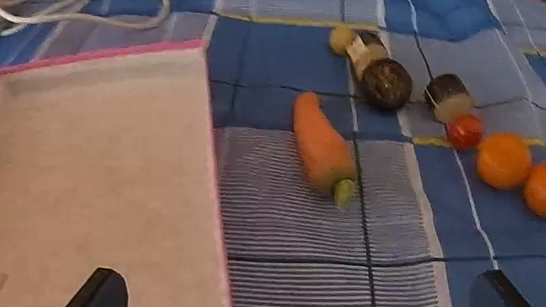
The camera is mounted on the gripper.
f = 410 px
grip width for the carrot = 0.031 m.
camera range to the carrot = 0.258 m.
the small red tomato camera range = 0.293 m.
